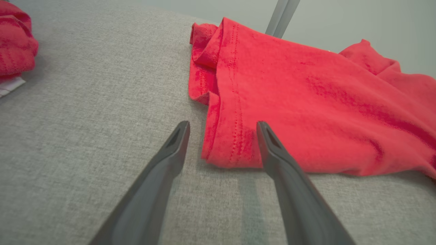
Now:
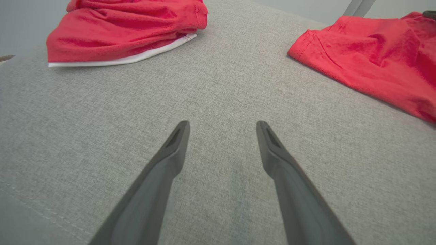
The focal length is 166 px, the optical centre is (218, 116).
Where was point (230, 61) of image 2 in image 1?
[76, 125]
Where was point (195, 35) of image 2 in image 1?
[23, 80]
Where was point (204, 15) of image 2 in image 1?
[22, 48]
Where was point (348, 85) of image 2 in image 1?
hidden
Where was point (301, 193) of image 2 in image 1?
on the gripper
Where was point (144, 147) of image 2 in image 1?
out of view
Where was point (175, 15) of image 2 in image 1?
out of view
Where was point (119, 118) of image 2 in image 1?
out of view
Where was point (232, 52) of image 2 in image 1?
[85, 104]
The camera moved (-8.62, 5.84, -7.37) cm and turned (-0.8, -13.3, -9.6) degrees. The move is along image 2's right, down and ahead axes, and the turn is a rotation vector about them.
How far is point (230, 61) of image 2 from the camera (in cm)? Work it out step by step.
Match in image 1: (76, 125)
Lens distortion: too large to triangulate
Estimated depth ≈ 20.6 cm
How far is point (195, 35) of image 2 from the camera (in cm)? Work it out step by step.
Match in image 1: (23, 80)
Lens distortion: too large to triangulate
Estimated depth ≈ 22.6 cm
